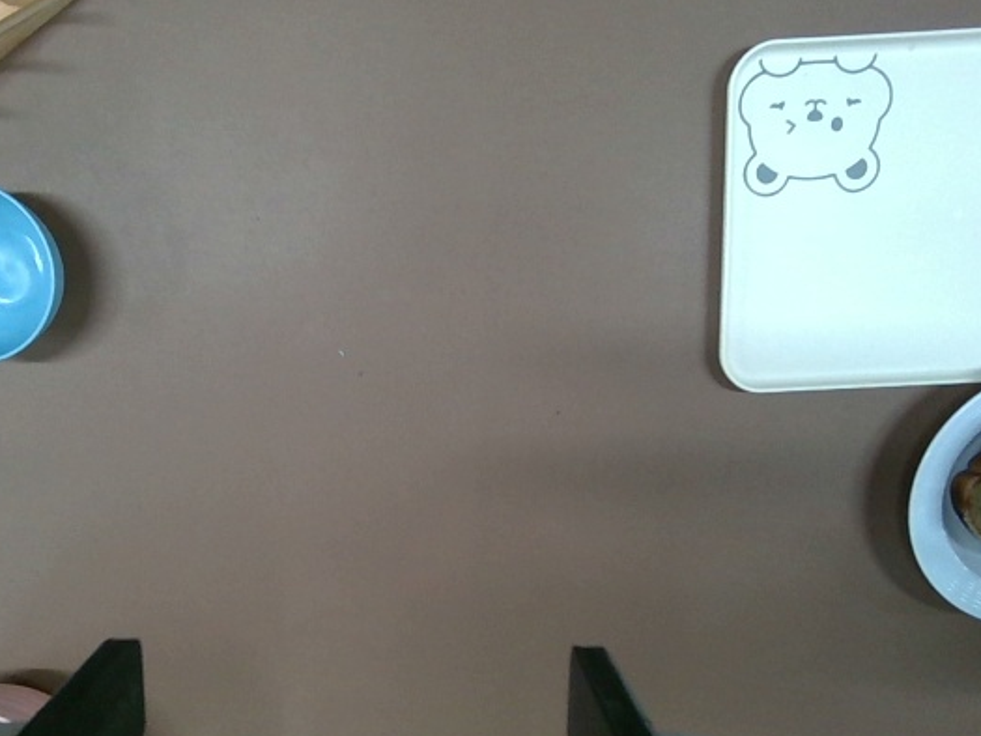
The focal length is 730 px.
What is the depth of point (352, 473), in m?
0.612
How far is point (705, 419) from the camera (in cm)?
59.9
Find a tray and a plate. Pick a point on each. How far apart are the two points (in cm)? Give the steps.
Tray: at (860, 137), depth: about 55.4 cm
Plate: at (955, 561), depth: about 59.1 cm
Difference across the image: about 35.0 cm
Depth difference = 59.1 - 55.4 = 3.7 cm
Total distance = sqrt(difference across the image^2 + depth difference^2) = sqrt(35.0^2 + 3.7^2) = 35.2 cm
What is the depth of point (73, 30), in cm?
55.3
